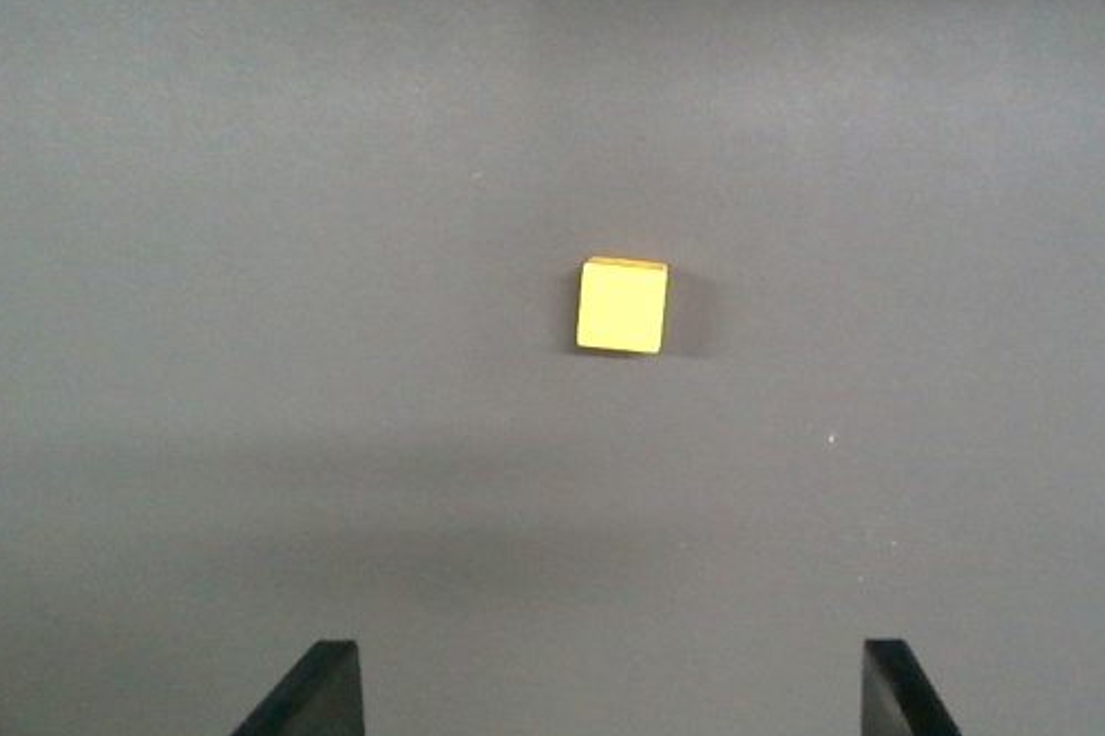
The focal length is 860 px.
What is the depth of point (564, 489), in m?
0.58
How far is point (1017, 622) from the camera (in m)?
0.60
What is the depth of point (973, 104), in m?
0.53
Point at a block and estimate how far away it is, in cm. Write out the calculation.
Location: (624, 288)
Opposite edges: (618, 351), (626, 258)
Apparent size = √((626 − 618)² + (351 − 258)²) = 93 px
Physical size ≈ 5.5 cm
Depth = focal length × physical size ÷ apparent size = 860 × 5.5 ÷ 93 = 50.9 cm
